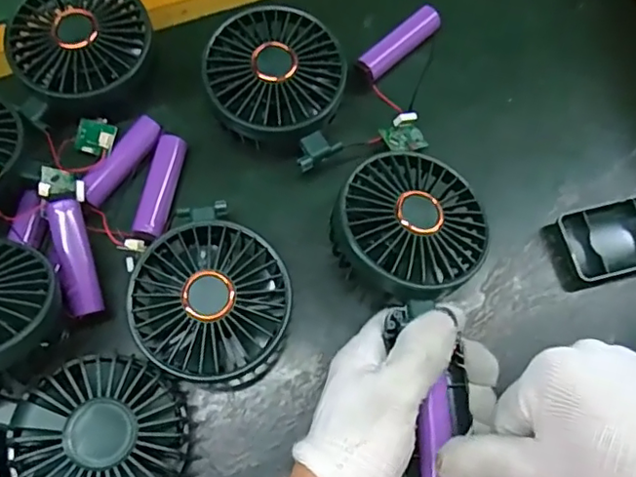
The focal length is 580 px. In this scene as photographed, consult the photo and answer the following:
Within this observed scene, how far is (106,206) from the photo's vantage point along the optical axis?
1.187 ft

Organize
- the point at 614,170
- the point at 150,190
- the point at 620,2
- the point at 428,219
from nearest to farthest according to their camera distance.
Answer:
the point at 428,219 < the point at 150,190 < the point at 614,170 < the point at 620,2

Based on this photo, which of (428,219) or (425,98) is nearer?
(428,219)

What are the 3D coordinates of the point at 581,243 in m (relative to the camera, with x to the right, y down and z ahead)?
(0.164, 0.003, 0.366)

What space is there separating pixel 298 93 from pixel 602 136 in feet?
0.69

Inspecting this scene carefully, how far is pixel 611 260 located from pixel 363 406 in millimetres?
198

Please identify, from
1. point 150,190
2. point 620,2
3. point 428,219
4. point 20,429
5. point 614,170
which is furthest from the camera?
point 620,2

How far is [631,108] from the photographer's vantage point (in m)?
0.41

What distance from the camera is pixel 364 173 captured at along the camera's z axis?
0.33m

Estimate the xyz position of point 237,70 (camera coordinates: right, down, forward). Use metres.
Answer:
(-0.050, -0.103, 0.359)

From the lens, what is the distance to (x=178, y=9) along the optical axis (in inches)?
16.10

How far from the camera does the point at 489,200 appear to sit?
38.4 centimetres

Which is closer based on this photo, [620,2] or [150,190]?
[150,190]

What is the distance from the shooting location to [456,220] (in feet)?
1.10

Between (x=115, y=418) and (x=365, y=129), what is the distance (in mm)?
241

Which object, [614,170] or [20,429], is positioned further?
[614,170]

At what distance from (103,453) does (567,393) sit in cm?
21.4

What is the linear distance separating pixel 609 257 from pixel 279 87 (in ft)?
0.75

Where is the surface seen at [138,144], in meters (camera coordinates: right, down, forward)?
(-0.113, -0.058, 0.361)

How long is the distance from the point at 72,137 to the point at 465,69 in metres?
0.27

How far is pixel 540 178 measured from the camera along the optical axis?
1.281 ft

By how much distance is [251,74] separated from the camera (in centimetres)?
35.8

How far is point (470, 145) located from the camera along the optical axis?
1.302 ft
